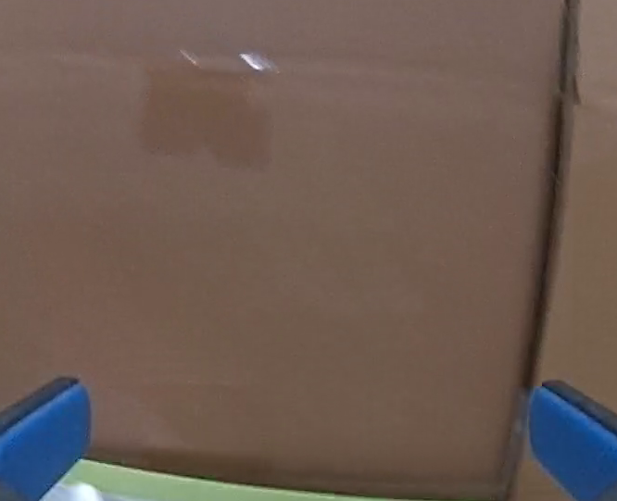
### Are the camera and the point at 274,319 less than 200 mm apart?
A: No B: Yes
A

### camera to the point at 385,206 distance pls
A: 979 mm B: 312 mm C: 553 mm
B

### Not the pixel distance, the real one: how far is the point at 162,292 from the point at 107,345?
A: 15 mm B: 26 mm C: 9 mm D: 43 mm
D

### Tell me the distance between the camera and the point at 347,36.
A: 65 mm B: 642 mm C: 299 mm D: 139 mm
C

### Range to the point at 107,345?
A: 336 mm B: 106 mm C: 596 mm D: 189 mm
A

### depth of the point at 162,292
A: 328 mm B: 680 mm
A

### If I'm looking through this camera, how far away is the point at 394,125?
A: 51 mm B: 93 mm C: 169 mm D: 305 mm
D

